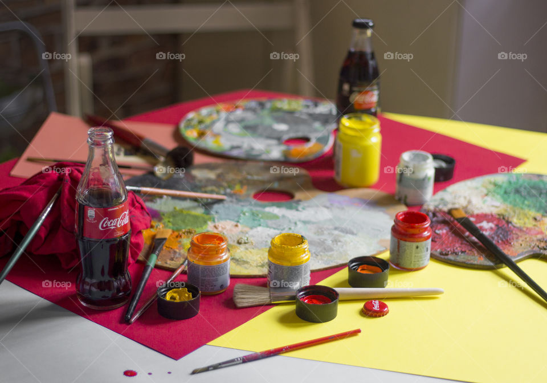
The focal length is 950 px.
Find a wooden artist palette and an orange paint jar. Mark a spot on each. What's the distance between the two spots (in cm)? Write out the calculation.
Wooden artist palette: at (264, 221), depth: about 121.5 cm
Orange paint jar: at (209, 263), depth: about 105.4 cm
Difference across the image: about 7.2 cm
Depth difference = 121.5 - 105.4 = 16.1 cm
Straight-line distance = sqrt(difference across the image^2 + depth difference^2) = sqrt(7.2^2 + 16.1^2) = 17.6 cm
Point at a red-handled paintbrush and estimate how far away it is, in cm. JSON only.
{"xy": [276, 351], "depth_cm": 97.5}
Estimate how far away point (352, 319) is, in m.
1.028
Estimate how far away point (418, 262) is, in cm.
111.6
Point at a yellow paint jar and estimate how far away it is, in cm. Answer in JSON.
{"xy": [358, 150], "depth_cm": 132.1}
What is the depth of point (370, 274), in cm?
107.6
